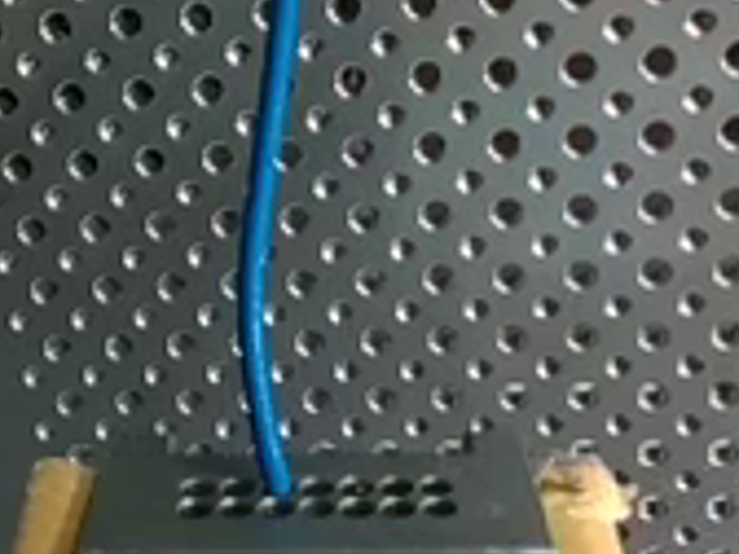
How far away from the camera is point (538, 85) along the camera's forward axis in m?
0.344

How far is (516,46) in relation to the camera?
13.34 inches

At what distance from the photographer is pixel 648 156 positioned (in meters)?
0.348

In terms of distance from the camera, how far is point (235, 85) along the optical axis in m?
0.350

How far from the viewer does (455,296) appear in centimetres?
38.1

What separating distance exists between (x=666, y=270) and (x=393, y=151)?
3.33 inches

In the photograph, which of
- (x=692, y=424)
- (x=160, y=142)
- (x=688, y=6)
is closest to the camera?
(x=688, y=6)

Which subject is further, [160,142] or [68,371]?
[68,371]

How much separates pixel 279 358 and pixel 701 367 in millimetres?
123

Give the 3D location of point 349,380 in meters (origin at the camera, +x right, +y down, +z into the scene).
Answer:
(-0.006, 0.031, 0.399)

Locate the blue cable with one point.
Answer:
[261, 195]

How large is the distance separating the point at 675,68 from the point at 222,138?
11.9 cm

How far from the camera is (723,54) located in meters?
0.336

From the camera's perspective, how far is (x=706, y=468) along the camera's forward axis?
15.75 inches

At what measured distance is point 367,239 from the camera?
1.209 ft

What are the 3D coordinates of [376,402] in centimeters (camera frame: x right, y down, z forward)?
(0.2, 3.9, 40.5)

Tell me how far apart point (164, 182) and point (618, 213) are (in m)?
0.123

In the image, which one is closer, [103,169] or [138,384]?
[103,169]
